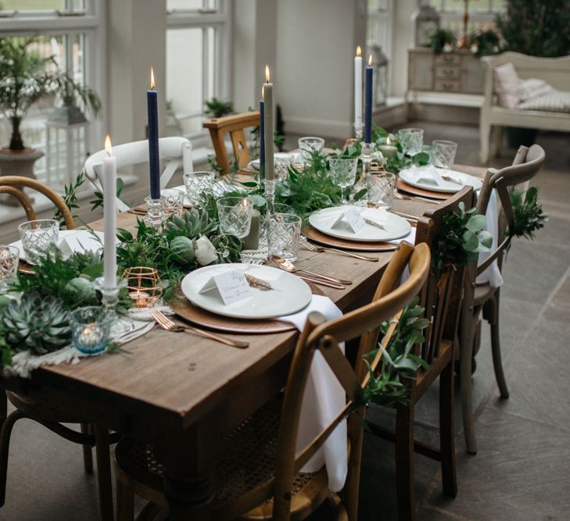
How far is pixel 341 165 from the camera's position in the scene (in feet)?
7.76

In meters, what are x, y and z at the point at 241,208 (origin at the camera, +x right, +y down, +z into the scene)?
(-0.10, -0.12, 1.85)

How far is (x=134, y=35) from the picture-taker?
438 cm

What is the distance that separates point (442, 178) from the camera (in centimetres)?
281

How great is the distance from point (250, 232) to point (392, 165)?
109 centimetres

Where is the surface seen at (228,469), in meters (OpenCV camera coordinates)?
(-0.11, 0.41, 1.54)

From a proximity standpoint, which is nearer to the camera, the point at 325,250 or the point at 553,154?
the point at 325,250

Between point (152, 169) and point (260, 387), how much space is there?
0.54m

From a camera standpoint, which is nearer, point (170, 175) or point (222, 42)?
point (170, 175)

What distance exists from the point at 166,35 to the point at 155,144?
334 centimetres

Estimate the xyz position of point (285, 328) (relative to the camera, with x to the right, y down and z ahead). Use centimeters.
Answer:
(0, 13, 153)

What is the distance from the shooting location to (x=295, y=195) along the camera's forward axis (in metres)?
2.31

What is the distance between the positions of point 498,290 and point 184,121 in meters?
3.19

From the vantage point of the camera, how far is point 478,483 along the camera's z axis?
2.34 m

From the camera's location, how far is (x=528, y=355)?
3205 millimetres

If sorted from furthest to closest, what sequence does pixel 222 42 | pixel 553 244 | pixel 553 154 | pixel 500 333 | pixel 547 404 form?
pixel 553 154 > pixel 222 42 > pixel 553 244 > pixel 500 333 > pixel 547 404

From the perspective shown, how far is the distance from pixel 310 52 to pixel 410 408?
234 inches

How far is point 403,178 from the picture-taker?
2.76m

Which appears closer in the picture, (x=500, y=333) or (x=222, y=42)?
(x=500, y=333)

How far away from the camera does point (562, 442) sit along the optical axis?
8.42ft

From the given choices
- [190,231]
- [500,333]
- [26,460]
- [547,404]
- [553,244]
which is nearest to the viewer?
[190,231]

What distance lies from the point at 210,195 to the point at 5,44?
7.66ft

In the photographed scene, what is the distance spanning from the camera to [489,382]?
2.97m
